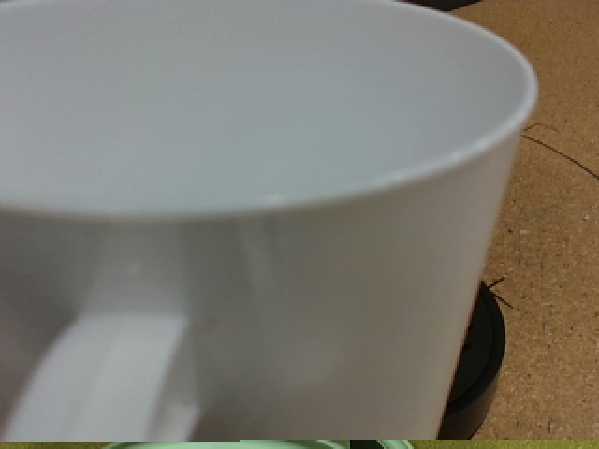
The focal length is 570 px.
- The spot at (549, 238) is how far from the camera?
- 340mm
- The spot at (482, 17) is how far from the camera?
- 634mm
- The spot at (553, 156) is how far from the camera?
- 410mm
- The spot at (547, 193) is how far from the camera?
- 375mm
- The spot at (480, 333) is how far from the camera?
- 247mm
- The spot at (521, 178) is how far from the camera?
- 390mm
